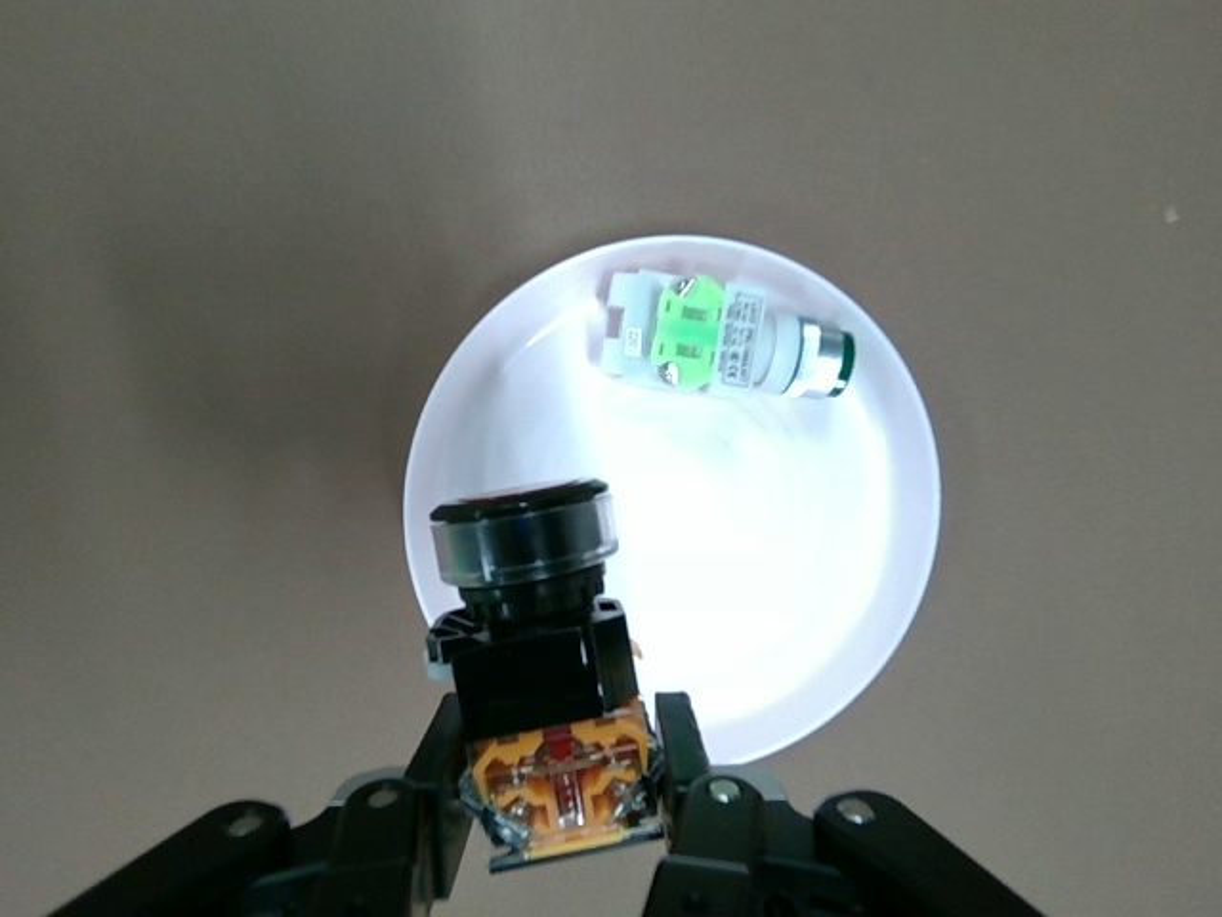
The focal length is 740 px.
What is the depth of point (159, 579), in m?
0.247
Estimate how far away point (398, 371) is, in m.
0.251
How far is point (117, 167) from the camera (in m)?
0.234
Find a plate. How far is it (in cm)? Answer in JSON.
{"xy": [770, 568], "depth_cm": 27.1}
